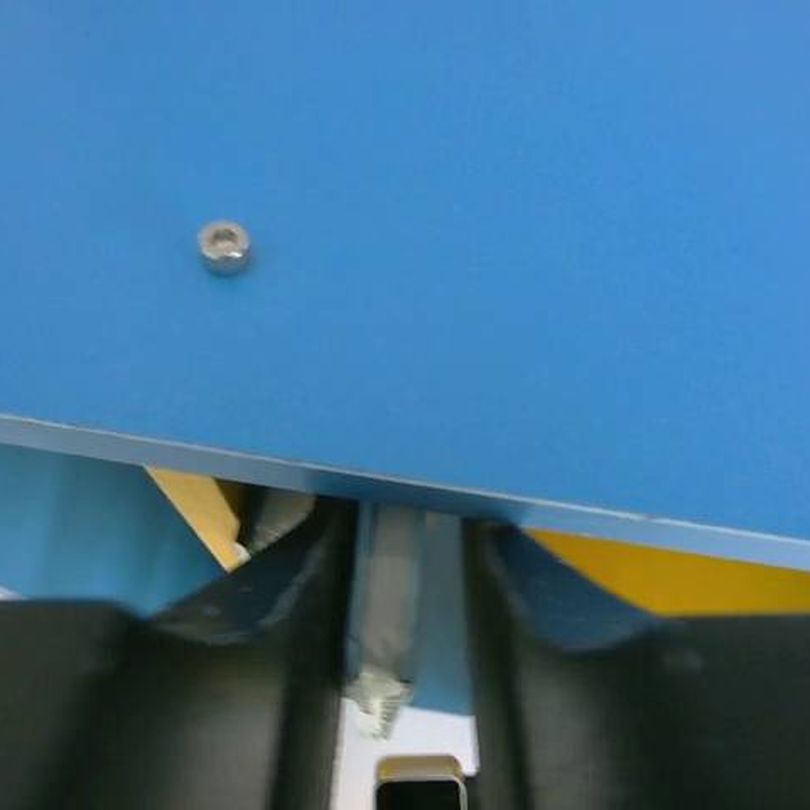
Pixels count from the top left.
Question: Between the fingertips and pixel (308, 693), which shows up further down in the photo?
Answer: Pixel (308, 693)

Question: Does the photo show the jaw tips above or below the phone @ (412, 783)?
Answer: Above

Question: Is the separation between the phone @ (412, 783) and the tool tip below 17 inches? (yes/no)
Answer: Yes

